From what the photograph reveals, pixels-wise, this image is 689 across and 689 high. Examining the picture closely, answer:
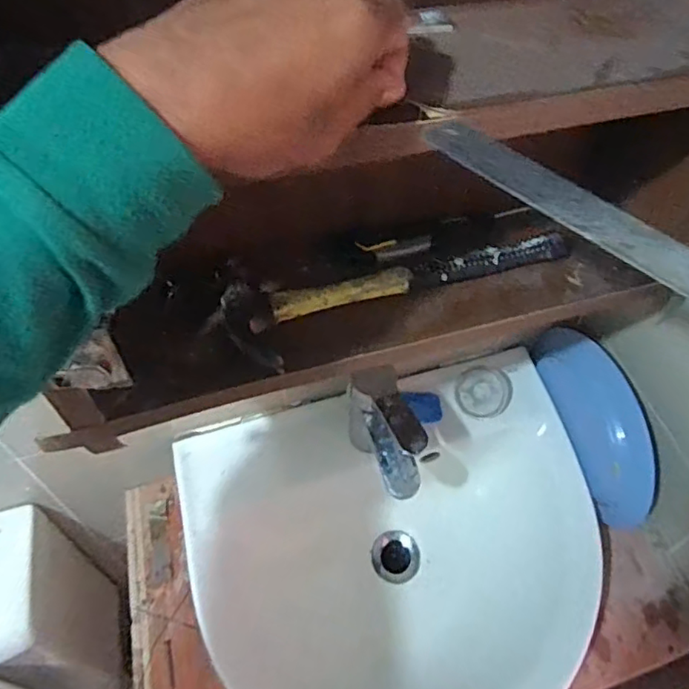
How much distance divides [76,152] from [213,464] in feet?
1.91

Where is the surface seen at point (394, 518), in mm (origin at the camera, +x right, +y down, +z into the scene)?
(71, 222, 826)

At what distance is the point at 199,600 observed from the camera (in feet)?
2.21

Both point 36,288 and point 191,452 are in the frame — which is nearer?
point 36,288

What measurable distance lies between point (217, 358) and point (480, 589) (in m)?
0.47

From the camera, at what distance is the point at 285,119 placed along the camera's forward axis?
0.22 metres

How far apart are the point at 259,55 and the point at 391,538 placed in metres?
0.69

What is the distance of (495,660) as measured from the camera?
677 millimetres

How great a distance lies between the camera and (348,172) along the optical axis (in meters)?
0.48

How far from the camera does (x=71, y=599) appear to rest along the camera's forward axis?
89.2cm

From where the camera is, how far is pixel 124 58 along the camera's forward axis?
19.4 cm

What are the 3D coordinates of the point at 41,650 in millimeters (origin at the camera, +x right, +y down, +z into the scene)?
(-384, 379, 855)

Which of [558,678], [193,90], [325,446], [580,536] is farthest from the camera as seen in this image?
[325,446]

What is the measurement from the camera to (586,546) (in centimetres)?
68.5

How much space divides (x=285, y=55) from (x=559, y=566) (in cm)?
65.9

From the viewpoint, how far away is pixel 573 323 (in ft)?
2.63

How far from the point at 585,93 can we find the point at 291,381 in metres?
0.28

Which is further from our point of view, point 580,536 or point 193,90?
point 580,536

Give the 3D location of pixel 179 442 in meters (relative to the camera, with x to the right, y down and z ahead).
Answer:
(-0.193, 0.108, 0.742)

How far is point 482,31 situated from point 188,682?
69.9 centimetres

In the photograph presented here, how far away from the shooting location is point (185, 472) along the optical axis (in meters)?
0.73

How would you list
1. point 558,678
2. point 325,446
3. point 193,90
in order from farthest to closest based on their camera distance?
1. point 325,446
2. point 558,678
3. point 193,90
